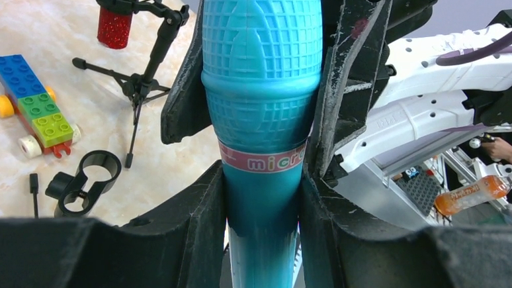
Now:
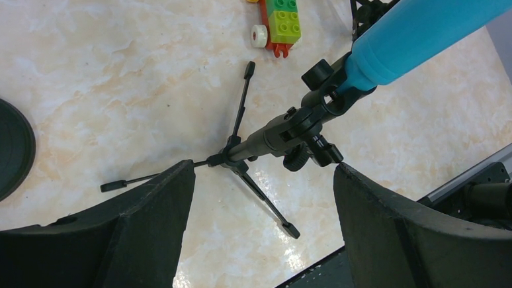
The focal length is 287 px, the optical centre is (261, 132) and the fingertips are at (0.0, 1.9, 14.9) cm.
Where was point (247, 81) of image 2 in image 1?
[35, 194]
